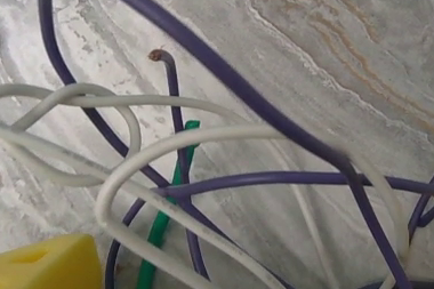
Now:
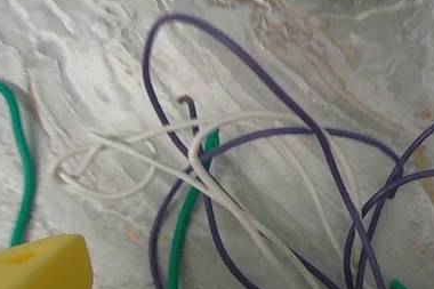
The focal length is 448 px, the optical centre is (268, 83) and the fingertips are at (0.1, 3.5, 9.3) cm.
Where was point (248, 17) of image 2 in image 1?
out of view
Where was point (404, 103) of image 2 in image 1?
out of view
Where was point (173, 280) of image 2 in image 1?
out of view
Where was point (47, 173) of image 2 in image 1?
out of view
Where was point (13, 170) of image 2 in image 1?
out of view
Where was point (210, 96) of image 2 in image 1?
[190, 78]
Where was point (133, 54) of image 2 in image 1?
[92, 25]
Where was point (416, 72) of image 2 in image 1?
out of view
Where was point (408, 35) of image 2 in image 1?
out of view
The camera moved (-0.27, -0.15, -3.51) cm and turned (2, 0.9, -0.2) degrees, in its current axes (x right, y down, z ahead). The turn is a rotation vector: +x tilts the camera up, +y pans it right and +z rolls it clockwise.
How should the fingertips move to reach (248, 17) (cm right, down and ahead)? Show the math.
Same point in image 1: out of view, so can't triangulate
Depth by eye ≈ 16.2 cm
Right of the camera = (x - centre x) × depth / focal length = (248 - 268) × 16.2 / 448 = -0.7 cm
Down from the camera = (y - centre y) × depth / focal length = (17 - 83) × 16.2 / 448 = -2.4 cm
From the fingertips = (right, down, depth) - fingertips = (-0.7, -2.4, 16.2) - (0.1, 3.5, 9.3) = (-0.8, -5.9, 6.9) cm
Between the fingers? no
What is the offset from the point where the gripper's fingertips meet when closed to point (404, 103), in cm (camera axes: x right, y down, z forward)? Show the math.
Same point in image 1: out of view, so can't triangulate
Depth by eye ≈ 14.7 cm
Right of the camera = (x - centre x) × depth / focal length = (404 - 268) × 14.7 / 448 = 4.5 cm
Down from the camera = (y - centre y) × depth / focal length = (103 - 83) × 14.7 / 448 = 0.7 cm
From the fingertips = (right, down, depth) - fingertips = (4.5, 0.7, 14.7) - (0.1, 3.5, 9.3) = (4.4, -2.8, 5.4) cm
Between the fingers? no
